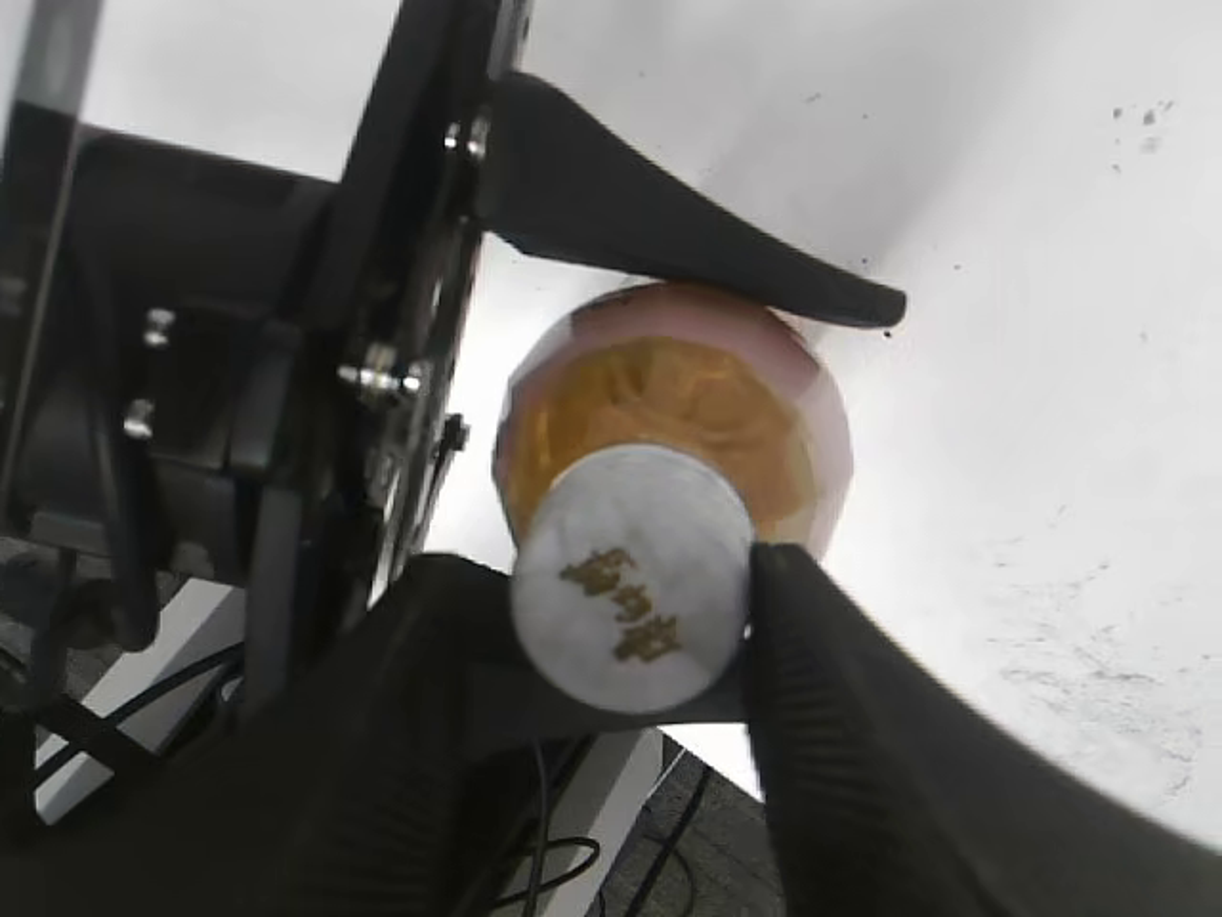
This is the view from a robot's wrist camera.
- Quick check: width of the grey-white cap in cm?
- 2.8 centimeters.
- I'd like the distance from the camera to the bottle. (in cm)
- 14.1 centimeters.
